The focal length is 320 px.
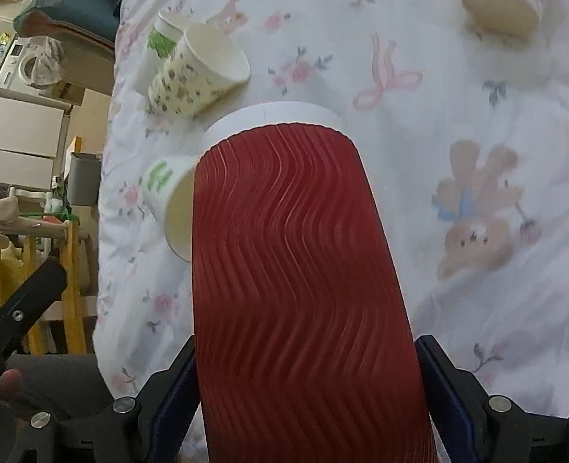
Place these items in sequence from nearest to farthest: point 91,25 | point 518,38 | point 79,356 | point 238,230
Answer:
point 238,230, point 518,38, point 79,356, point 91,25

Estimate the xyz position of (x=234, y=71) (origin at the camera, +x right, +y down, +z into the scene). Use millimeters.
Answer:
(-43, -133, 243)

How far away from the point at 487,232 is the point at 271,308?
4.96 inches

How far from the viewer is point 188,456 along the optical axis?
24.3cm

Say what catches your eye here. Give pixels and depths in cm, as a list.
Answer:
- red ribbed paper cup (299,316): 7.5 cm

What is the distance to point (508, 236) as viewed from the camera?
0.439ft

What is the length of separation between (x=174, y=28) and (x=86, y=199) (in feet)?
4.97

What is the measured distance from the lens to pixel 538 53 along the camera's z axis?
0.13 meters

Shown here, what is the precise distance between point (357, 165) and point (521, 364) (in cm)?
12.7

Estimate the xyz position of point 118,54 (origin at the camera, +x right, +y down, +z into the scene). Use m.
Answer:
(-0.270, -0.287, 0.409)

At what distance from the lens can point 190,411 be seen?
0.280 ft

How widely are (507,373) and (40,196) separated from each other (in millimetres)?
2722

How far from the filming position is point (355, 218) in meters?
0.09

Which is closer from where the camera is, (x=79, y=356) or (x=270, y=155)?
(x=270, y=155)

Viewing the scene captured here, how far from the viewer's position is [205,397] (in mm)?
80

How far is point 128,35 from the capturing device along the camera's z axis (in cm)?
39.8

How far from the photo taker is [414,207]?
0.17 metres

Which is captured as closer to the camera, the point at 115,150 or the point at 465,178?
the point at 465,178
